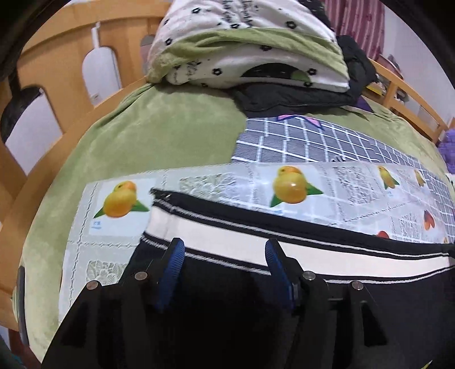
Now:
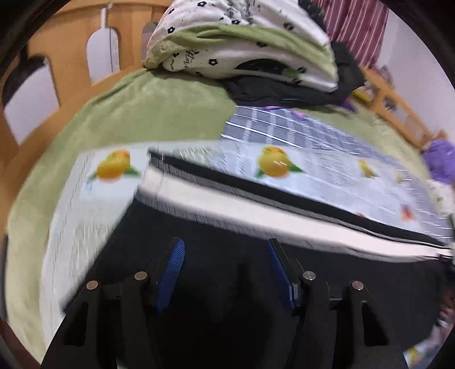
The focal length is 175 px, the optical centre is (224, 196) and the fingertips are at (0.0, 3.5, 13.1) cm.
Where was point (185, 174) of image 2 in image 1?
[192, 212]
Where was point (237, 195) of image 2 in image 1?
[250, 232]
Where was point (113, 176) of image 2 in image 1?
[121, 211]
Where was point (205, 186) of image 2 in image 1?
[215, 222]
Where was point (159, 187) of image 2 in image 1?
[166, 228]
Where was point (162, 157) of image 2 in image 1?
[167, 196]
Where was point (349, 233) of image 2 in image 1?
[369, 259]
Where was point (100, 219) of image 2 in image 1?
[111, 256]
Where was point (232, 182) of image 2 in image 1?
[244, 218]
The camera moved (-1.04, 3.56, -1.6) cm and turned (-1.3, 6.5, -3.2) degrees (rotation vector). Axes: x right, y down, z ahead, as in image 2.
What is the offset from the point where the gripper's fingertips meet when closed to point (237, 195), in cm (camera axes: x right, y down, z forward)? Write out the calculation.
In image 1: (250, 232)
Lens distortion: small
Corrected for the turn = (250, 232) rotated by (1.3, -6.5, 3.2) degrees = (228, 228)
Shift in y = 228 - 195 = 33 px
Pixels from centre = 228 - 196 = 32 px
Depth = (focal length * move down - pixels from centre * move ahead) / shift = (175 * 3.56 - 32 * (-1.6)) / 33 = (623 - (-51.2)) / 33 = 674.2 / 33 = 20.4 cm
Right of the camera = (x - centre x) * depth / focal length = (237 - 224) * 20.4 / 175 = 1.5 cm
Down from the camera = (y - centre y) * depth / focal length = (195 - 196) * 20.4 / 175 = -0.1 cm
From the fingertips = (right, down, depth) - fingertips = (1.5, -0.1, 20.4) - (0.0, 3.5, 13.1) = (1.5, -3.6, 7.3) cm
Between the fingers? no
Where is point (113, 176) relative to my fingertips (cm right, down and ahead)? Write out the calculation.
In image 1: (121, 211)
Lens distortion: too large to triangulate
Depth by eye ≈ 20.8 cm
Right of the camera ≈ -15.5 cm
Down from the camera ≈ -2.8 cm
From the fingertips = (right, down, depth) - fingertips = (-15.5, -2.8, 20.8) - (0.0, 3.5, 13.1) = (-15.5, -6.3, 7.7) cm
Between the fingers? no
